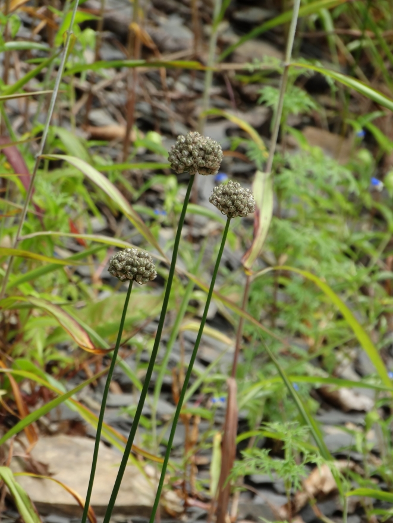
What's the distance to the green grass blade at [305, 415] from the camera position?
77.8 centimeters
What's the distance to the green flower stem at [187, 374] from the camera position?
60.0 centimeters
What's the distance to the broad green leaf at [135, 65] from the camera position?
84.6 centimeters
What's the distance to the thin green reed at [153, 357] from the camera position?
60.5 centimeters
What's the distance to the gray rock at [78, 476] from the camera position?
92.0 centimeters
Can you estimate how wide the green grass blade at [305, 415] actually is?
0.7 centimeters
